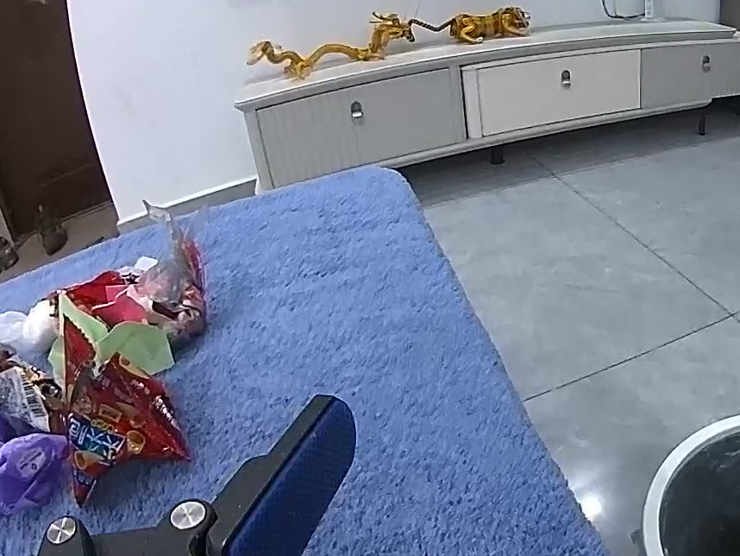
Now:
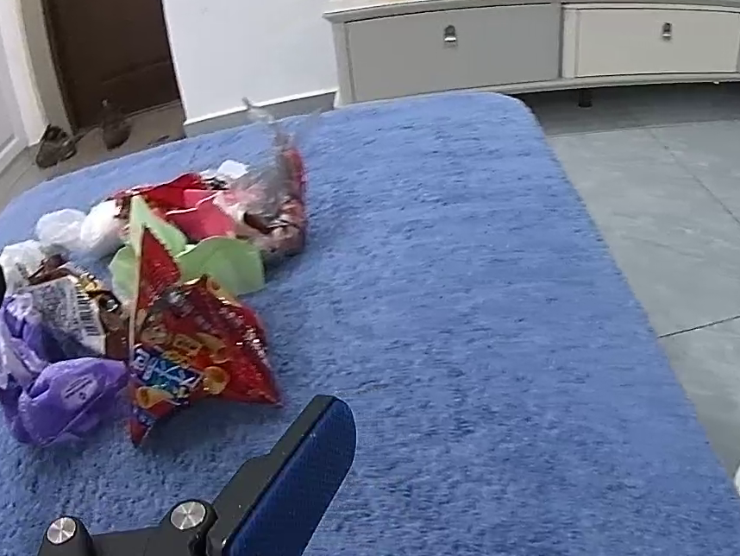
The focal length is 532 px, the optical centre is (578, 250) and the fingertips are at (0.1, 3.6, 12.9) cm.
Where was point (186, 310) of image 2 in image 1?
[105, 384]
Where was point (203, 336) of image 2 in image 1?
[121, 405]
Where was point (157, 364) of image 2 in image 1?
[87, 431]
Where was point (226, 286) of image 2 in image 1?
[137, 362]
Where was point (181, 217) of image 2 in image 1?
[104, 311]
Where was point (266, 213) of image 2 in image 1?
[171, 300]
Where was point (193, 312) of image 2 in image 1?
[111, 385]
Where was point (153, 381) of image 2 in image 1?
[86, 445]
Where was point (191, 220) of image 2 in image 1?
[112, 312]
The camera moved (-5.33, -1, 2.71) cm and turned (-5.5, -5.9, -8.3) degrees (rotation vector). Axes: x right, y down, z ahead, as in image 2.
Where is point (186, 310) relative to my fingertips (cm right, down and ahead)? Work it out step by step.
In image 1: (105, 384)
Lens distortion: too large to triangulate
Estimated depth ≈ 16.2 cm
Right of the camera ≈ -15.0 cm
Down from the camera ≈ 2.3 cm
From the fingertips = (right, down, depth) - fingertips = (-15.0, 2.3, 16.2) - (0.1, 3.6, 12.9) = (-15.1, -1.3, 3.3) cm
Is that point where the fingertips would close? no
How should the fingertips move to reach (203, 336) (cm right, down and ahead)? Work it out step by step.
In image 1: (121, 405)
Lens distortion: too large to triangulate
Estimated depth ≈ 16.9 cm
Right of the camera ≈ -14.7 cm
Down from the camera ≈ 3.4 cm
From the fingertips = (right, down, depth) - fingertips = (-14.7, 3.4, 16.9) - (0.1, 3.6, 12.9) = (-14.8, -0.2, 4.0) cm
Is that point where the fingertips would close? no
